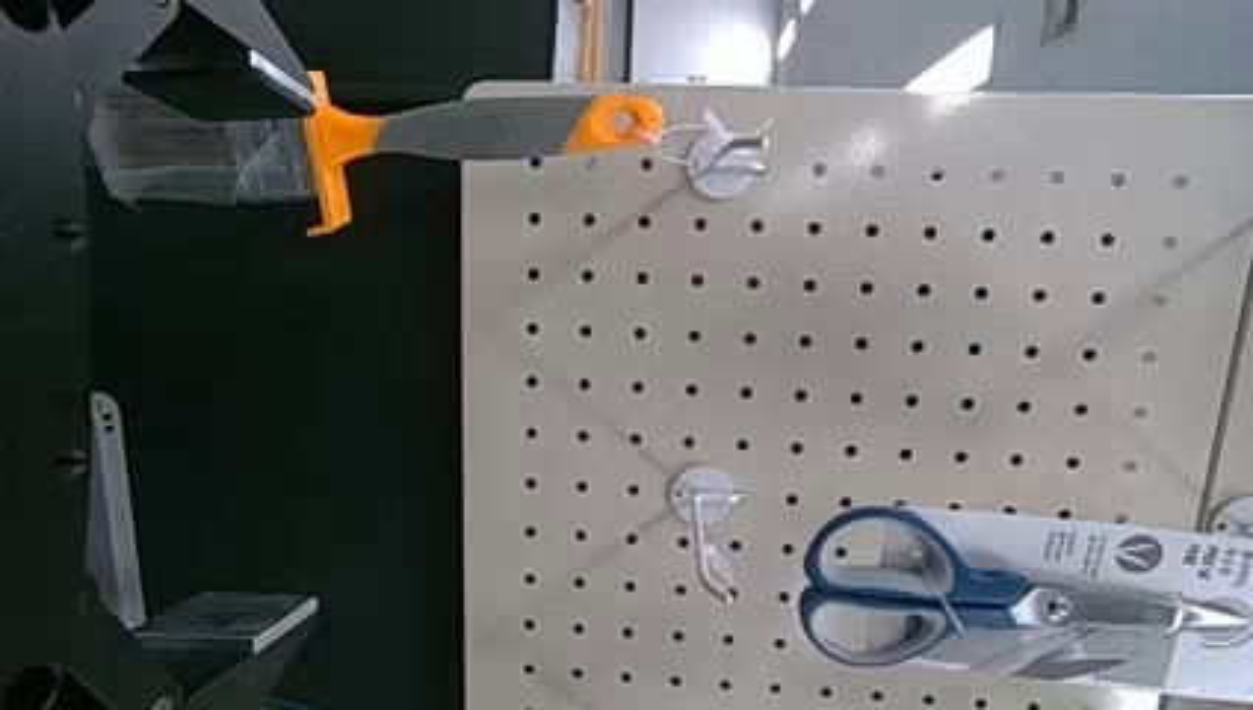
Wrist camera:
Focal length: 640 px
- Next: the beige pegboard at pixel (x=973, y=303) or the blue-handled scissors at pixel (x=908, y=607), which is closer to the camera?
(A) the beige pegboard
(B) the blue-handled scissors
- B
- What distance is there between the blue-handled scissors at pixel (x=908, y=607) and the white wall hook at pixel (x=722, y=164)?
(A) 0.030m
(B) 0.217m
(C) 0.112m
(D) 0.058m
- B
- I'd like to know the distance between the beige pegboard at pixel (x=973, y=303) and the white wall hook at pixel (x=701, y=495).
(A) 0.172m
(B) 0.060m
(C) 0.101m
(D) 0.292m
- A
